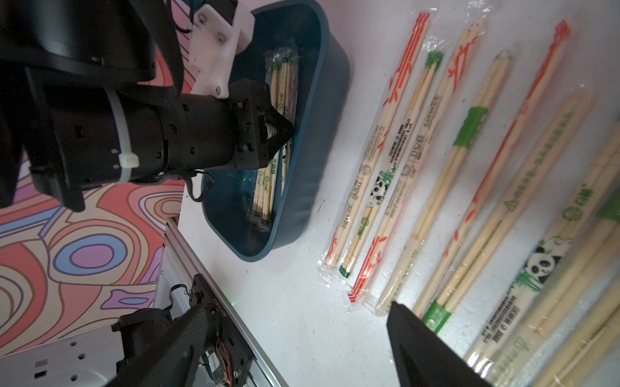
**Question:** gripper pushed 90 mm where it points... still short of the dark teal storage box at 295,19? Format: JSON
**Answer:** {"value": true}

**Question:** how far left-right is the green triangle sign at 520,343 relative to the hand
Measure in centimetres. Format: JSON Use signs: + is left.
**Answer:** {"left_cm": -13.9}

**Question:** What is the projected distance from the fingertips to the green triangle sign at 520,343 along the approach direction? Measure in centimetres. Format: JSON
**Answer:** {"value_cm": 2.2}

